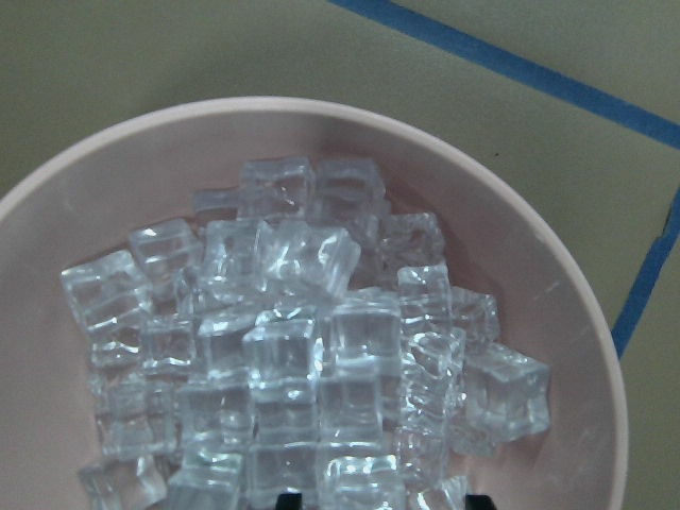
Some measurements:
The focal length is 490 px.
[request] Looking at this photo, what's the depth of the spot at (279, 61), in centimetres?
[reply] 21.6cm.
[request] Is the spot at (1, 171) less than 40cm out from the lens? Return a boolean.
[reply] True
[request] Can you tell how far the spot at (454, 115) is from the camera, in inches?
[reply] 8.7in.
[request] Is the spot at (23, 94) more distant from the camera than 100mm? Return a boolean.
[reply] True
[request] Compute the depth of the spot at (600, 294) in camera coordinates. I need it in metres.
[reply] 0.231m.
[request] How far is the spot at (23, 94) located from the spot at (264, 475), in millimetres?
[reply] 192mm.
